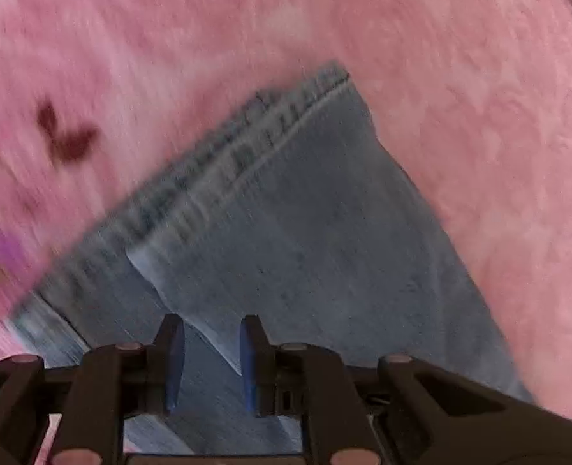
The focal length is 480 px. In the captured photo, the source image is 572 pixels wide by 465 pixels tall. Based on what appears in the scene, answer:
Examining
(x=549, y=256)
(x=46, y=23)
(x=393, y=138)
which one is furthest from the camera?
(x=549, y=256)

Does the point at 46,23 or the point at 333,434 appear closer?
the point at 333,434

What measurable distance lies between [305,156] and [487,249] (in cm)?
18.6

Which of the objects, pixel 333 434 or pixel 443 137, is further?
pixel 443 137

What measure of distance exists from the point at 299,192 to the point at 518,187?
0.816 feet

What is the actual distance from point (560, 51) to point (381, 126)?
38.6cm

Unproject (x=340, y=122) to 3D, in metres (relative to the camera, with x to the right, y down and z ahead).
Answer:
(0.030, -0.058, 0.250)

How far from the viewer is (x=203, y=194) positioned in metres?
0.200

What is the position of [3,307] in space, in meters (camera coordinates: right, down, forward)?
(-0.101, 0.029, 0.149)

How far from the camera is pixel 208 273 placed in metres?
0.198

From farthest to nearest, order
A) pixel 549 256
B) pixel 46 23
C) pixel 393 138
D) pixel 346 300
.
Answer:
pixel 549 256 → pixel 393 138 → pixel 346 300 → pixel 46 23

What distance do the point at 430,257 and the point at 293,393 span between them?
0.195 metres

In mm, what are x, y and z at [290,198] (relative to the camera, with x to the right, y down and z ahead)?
(2, -16, 226)

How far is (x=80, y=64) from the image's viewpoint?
176mm

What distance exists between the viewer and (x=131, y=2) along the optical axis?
0.631ft

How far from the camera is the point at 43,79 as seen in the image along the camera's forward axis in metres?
0.165

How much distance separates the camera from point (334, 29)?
27.1 centimetres

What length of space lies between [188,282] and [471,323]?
205 mm

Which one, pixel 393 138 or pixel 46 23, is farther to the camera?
pixel 393 138

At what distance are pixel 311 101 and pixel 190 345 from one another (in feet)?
0.443

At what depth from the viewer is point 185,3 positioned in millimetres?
210

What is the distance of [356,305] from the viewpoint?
0.781 ft

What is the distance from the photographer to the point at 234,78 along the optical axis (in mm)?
223
